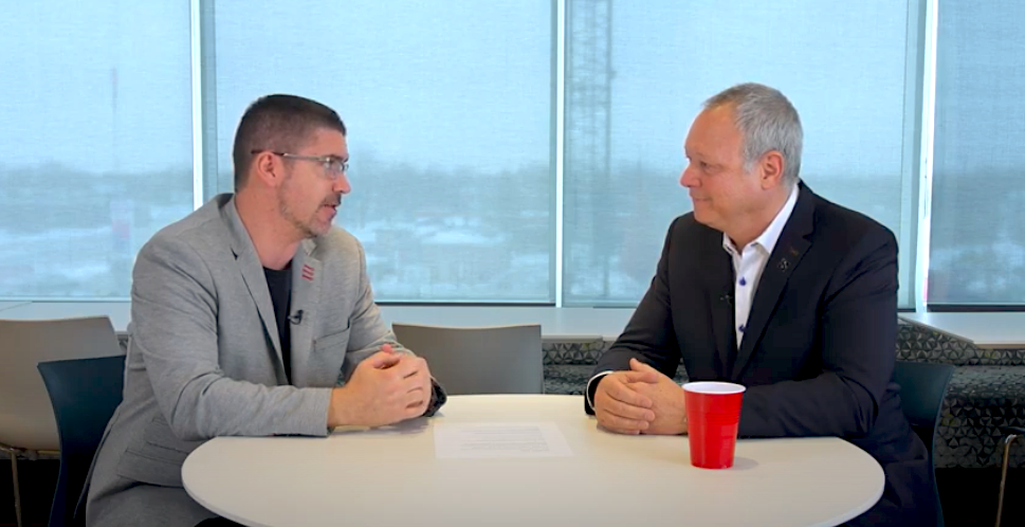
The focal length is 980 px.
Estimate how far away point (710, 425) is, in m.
1.543
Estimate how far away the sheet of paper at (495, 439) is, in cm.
174.5
